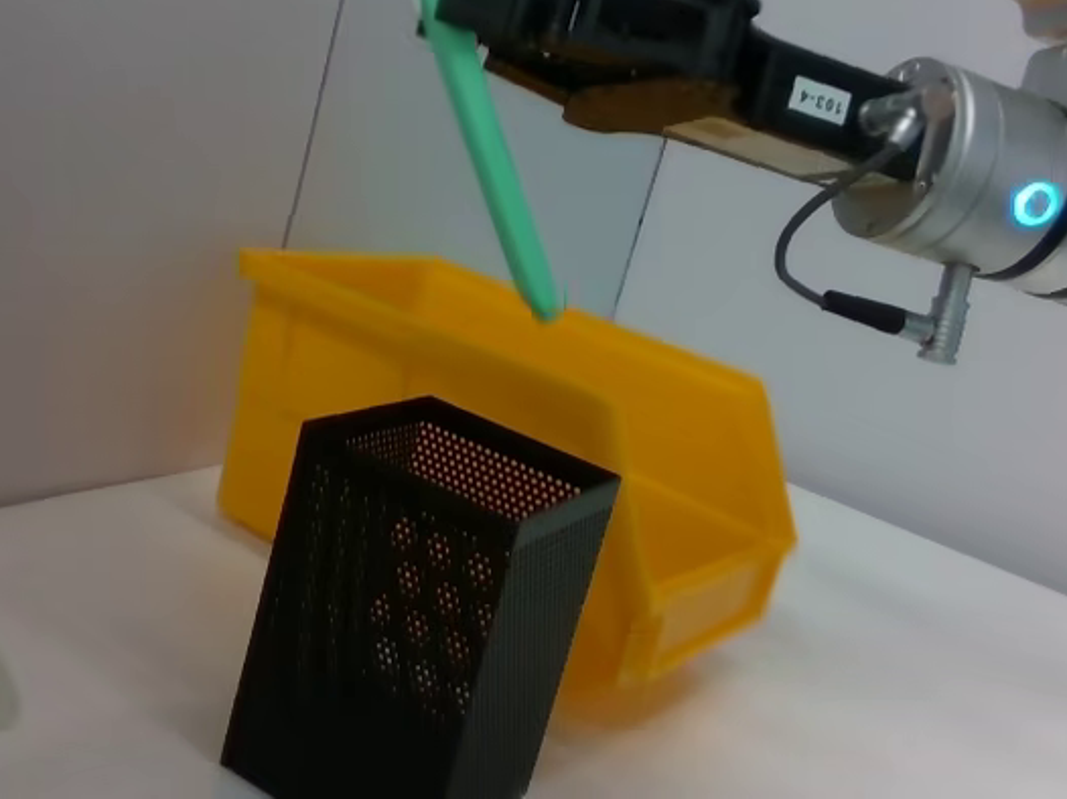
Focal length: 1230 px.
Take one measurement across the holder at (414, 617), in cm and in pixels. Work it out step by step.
True size ≈ 9.5 cm
Edges: (266, 575), (568, 652)
Apparent size = √((568 − 266)² + (652 − 575)²) = 312 px
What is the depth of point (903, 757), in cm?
48.7
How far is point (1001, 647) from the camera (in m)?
0.636
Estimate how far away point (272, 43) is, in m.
0.540
